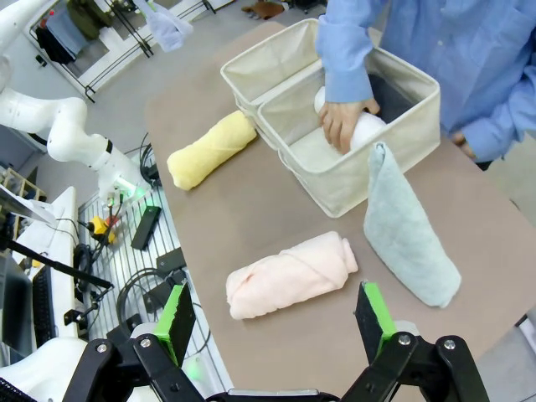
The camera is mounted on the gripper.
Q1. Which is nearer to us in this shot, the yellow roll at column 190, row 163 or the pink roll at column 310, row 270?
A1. The pink roll

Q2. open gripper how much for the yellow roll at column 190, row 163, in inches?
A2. 3.0 inches

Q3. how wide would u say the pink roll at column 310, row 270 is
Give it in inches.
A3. 3.3 inches

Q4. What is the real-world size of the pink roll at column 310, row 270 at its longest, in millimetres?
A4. 214 millimetres

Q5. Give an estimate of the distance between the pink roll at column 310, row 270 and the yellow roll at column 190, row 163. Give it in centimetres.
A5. 38.3 centimetres

